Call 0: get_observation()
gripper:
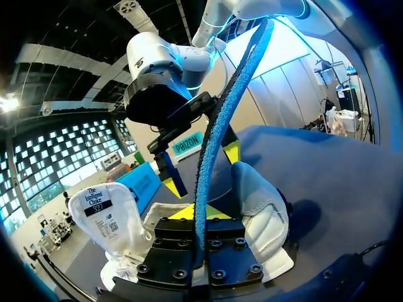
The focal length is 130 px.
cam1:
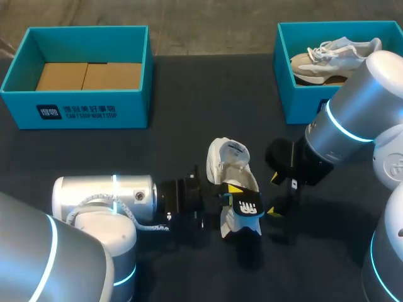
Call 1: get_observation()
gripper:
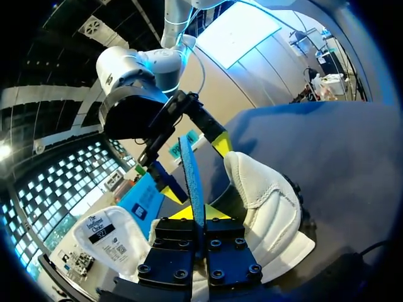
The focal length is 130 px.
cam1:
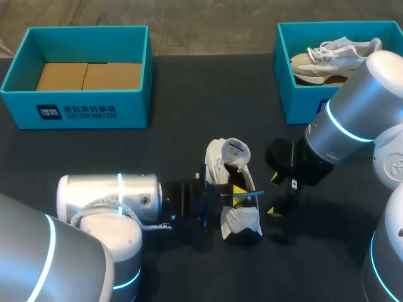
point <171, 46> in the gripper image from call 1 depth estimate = 0.45 m.
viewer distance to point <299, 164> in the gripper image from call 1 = 0.17 m.
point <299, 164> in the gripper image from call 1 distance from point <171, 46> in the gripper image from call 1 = 0.65 m.
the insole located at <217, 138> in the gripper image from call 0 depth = 0.06 m.
